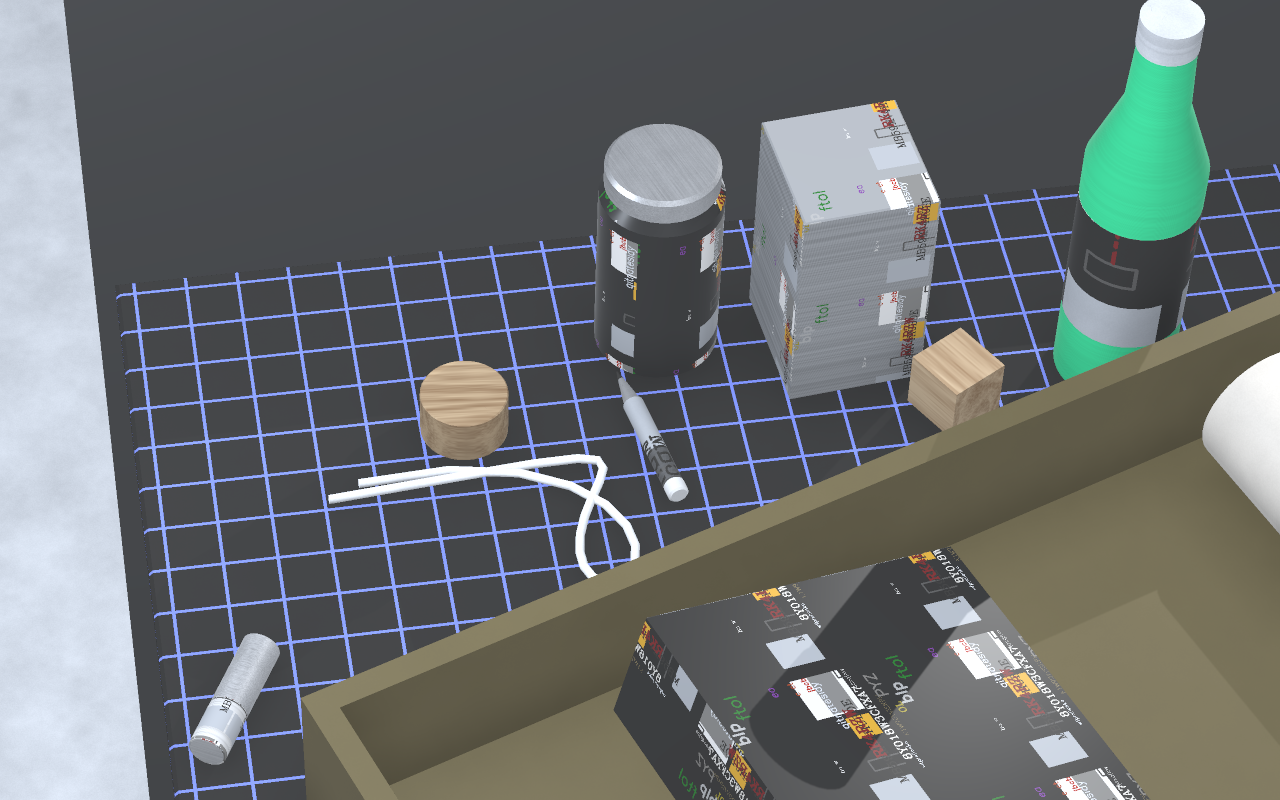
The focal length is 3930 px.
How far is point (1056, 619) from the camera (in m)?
1.856
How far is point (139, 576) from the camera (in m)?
2.304
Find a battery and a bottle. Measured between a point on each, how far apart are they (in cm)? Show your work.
Battery: at (234, 699), depth ≈ 179.2 cm
Bottle: at (1138, 202), depth ≈ 185.1 cm
Gap across the image ≈ 47.8 cm
Depth gap = 185.1 − 179.2 = 5.9 cm
Distance = √(gap across the image² + depth gap²) = √(47.8² + 5.9²) = 48.2 cm
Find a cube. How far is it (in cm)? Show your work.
Location: (955, 380)
Edge pixels: (915, 406), (995, 357)
Size in pixels = √((995 − 915)² + (406 − 357)²) = 94 px
Physical size ≈ 4.7 cm
Depth = focal length × physical size ÷ size in pixels = 3930 × 4.7 ÷ 94 = 196.5 cm
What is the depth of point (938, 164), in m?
2.162
